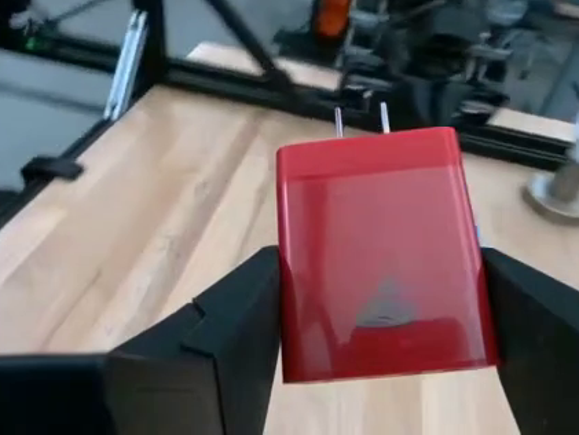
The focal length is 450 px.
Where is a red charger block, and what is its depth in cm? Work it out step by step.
Position in the image: (383, 255)
Opposite edges: (369, 137), (390, 374)
Size in the image = sqrt((390 - 369)^2 + (374 - 137)^2) = 238 px
Real size: about 5.4 cm
Depth = focal length * real size / size in the image = 450 * 5.4 / 238 = 10.2 cm
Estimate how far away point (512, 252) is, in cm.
52.4
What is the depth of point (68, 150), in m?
0.53
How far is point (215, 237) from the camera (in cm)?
46.9
